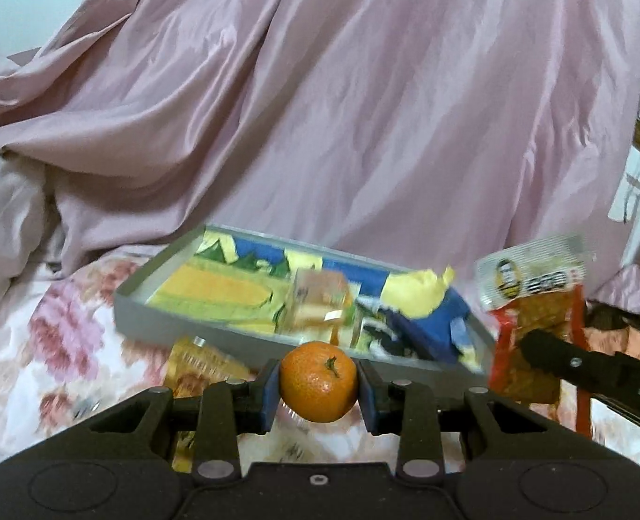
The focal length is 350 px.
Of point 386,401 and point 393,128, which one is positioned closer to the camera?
point 386,401

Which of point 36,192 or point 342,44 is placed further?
point 342,44

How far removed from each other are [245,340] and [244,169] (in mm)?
379

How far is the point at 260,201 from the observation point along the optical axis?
0.562 meters

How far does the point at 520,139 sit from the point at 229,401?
0.678 m

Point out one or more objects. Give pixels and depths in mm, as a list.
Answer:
- small orange mandarin [319, 386]: 118 mm
- grey tray [203, 325]: 236 mm
- gold snack pouch [203, 369]: 238 mm

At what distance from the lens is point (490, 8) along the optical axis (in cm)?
41.4

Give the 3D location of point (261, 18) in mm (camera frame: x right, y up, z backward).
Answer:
(-81, 339, -398)

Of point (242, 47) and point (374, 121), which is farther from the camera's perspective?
point (374, 121)

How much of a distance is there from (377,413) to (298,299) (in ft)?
0.599

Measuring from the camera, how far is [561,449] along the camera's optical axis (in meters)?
0.052

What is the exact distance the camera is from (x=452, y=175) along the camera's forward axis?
0.546m

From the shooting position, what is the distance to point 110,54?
37.6 centimetres

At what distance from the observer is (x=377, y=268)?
0.486 meters

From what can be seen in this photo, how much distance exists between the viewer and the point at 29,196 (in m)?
0.284

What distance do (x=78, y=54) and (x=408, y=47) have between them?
19.79 inches

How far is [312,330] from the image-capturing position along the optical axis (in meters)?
0.255

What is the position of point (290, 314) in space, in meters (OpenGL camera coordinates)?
(-0.023, -0.041, -0.265)
